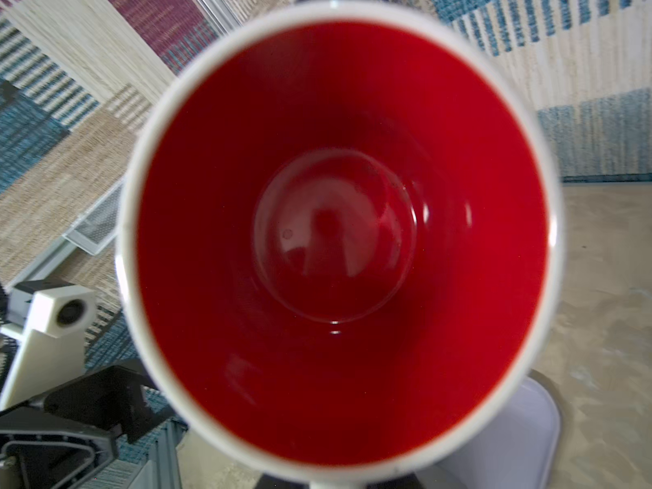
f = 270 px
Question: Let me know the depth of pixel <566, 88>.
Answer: Roughly 0.325 m.

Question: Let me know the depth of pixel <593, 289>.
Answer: Roughly 0.293 m.

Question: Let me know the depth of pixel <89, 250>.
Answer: Roughly 0.542 m.

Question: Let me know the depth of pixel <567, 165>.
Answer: Roughly 0.387 m.

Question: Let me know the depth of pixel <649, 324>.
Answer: Roughly 0.250 m.

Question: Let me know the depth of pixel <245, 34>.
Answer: Roughly 0.052 m.

